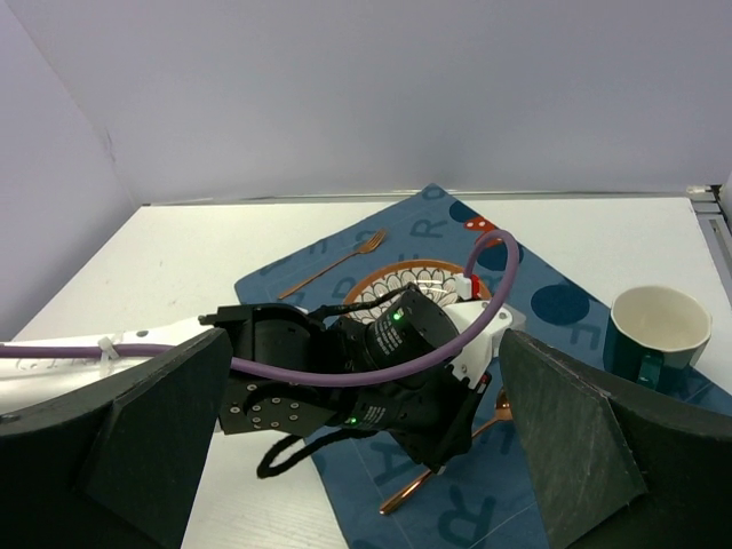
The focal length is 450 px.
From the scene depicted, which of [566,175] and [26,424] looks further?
[566,175]

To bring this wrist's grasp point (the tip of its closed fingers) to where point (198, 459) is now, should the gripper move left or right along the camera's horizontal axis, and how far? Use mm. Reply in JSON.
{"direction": "left", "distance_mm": 45}

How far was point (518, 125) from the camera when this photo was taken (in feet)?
2.39

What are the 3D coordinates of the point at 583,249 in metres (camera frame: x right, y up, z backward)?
(0.325, 0.034, -0.656)

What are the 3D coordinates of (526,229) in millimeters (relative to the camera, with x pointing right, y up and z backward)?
(261, 69, -714)

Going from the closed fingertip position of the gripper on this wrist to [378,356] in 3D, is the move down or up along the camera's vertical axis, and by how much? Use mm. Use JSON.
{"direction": "down", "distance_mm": 34}

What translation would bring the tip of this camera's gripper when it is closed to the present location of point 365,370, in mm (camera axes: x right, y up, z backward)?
(2, -43, -148)

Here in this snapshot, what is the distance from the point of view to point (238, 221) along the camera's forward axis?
36.10 inches

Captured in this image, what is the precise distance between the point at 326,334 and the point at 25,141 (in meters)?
0.84

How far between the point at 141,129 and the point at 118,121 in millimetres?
52

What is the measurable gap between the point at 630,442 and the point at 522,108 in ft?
2.38

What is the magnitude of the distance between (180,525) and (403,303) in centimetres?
20.2

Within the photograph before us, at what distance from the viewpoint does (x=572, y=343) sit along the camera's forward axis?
542 mm

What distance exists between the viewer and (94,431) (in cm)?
7.7

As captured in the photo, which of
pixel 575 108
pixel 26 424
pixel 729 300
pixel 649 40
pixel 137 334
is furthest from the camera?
pixel 575 108

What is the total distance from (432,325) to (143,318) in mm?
621

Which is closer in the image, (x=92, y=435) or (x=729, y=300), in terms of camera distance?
(x=92, y=435)

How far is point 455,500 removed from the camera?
1.455 feet

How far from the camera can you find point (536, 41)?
2.086 ft

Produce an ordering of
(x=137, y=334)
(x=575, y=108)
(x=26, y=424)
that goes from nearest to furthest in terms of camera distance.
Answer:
(x=26, y=424)
(x=137, y=334)
(x=575, y=108)

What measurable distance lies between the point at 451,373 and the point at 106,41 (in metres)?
0.85

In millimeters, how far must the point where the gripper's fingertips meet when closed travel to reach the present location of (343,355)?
167

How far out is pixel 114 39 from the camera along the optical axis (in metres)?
0.80

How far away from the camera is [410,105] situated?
75.3cm

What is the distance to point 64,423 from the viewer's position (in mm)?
70

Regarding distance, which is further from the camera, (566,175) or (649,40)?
(566,175)

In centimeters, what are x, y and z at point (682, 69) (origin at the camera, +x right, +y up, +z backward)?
(44.0, 28.0, -61.2)
